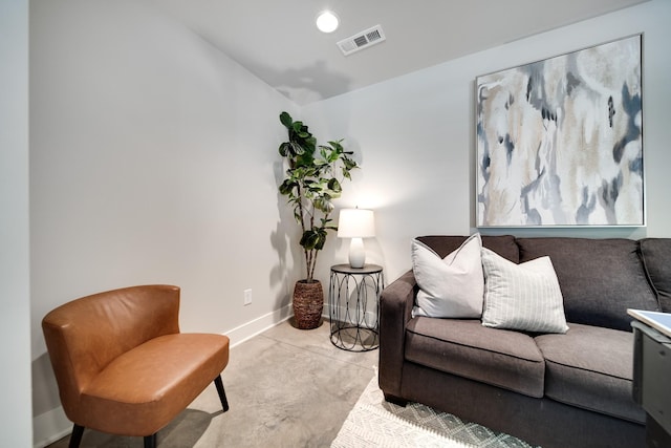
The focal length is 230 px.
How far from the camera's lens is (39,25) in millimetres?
1111

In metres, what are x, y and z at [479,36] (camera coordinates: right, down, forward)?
(1.13, -1.47, 1.83)

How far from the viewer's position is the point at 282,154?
248cm

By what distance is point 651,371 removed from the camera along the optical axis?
1.97ft

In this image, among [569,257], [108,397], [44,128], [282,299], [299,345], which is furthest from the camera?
[282,299]

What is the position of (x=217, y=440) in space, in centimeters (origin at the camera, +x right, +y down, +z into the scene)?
(-57, 104, 112)

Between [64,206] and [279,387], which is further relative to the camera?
[279,387]

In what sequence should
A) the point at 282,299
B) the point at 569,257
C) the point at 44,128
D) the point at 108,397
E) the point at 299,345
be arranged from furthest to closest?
1. the point at 282,299
2. the point at 299,345
3. the point at 569,257
4. the point at 44,128
5. the point at 108,397

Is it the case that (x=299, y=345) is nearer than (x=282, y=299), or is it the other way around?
(x=299, y=345)

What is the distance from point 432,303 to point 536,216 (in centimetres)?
108

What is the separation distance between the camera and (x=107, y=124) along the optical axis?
134 cm

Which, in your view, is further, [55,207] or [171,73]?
[171,73]

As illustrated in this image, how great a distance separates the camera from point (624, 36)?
155cm

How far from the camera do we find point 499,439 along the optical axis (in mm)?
1155

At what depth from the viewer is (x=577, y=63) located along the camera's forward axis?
5.39ft

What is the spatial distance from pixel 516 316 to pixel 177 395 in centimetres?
168

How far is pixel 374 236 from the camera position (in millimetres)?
2312

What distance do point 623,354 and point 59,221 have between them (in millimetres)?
2687

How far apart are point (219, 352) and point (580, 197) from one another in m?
2.48

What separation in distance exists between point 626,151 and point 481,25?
4.27ft

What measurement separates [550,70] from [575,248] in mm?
1300

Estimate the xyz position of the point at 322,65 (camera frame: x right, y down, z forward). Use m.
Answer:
(-0.12, -1.47, 2.17)

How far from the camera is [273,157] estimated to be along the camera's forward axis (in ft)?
8.11
